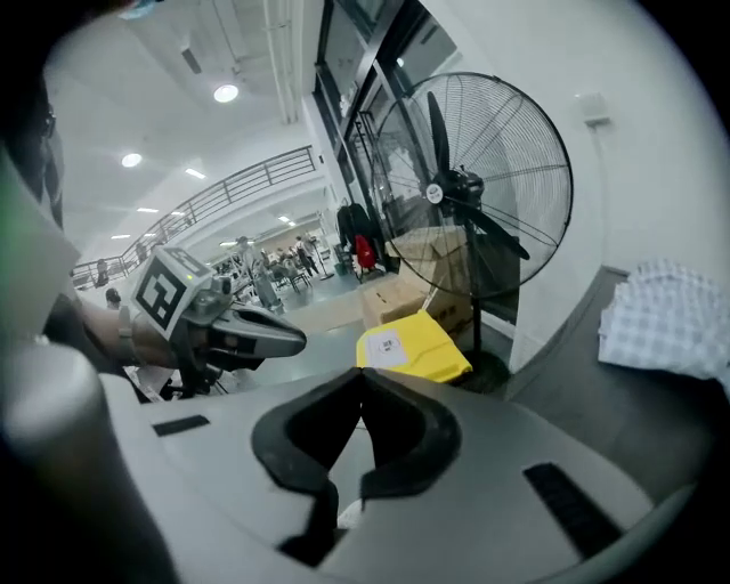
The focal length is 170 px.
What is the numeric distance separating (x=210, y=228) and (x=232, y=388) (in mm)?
4135

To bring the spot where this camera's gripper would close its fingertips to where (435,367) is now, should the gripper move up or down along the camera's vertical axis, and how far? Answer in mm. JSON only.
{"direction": "down", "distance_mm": 217}

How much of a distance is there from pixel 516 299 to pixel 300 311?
291.9 centimetres

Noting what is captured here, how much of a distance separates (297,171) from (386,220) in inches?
117.42

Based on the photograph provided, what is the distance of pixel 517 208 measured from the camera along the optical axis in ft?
1.268

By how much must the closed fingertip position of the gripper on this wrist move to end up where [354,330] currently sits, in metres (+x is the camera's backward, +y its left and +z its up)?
(-1.751, 0.126, -0.435)

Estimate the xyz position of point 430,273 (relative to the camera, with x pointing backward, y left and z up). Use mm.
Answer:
(-1059, -412, 82)

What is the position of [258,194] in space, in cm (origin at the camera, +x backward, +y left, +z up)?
(-348.9, 261.8, 222.6)

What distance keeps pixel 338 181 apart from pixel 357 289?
2.284 metres

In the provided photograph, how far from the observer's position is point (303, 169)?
11.784ft

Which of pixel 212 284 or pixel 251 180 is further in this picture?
pixel 251 180

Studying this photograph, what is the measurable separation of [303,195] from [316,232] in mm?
994

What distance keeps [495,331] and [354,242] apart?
7.820ft

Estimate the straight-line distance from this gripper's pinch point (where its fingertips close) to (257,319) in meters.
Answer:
0.174

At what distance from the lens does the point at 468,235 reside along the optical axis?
0.612 meters

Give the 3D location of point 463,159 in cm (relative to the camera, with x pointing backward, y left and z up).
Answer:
(-44.5, -32.1, 41.8)

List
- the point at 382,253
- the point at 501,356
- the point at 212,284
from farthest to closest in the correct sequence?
1. the point at 382,253
2. the point at 501,356
3. the point at 212,284

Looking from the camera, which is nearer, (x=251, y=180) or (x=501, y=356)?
(x=501, y=356)

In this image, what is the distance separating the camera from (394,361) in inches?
22.97

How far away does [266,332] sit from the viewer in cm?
16.3

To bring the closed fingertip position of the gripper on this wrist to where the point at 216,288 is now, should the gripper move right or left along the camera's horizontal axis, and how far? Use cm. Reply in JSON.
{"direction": "left", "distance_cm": 17.2}

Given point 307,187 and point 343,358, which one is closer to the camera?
point 343,358

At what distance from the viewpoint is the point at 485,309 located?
51.41 inches

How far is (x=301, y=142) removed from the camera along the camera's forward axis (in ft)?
10.965

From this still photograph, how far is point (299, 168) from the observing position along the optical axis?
3552mm

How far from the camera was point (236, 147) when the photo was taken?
2.908 m

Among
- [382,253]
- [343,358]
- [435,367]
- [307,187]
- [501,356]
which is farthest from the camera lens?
[307,187]
